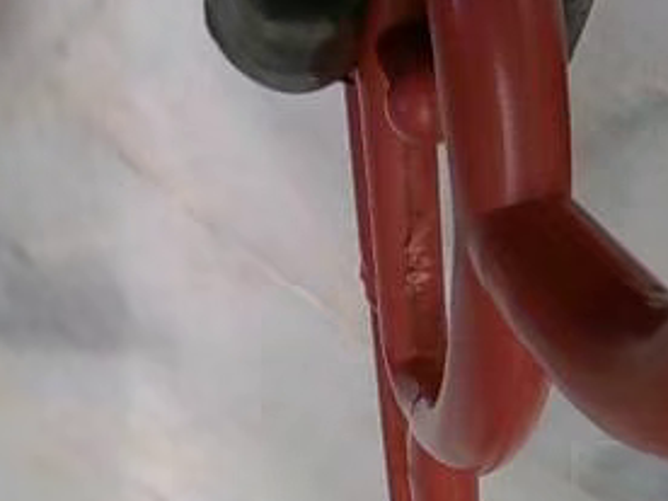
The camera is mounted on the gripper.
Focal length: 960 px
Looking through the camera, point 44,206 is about 644mm away.
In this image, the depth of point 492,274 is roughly 65mm.
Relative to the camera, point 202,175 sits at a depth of 641mm.
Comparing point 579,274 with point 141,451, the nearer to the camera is point 579,274.
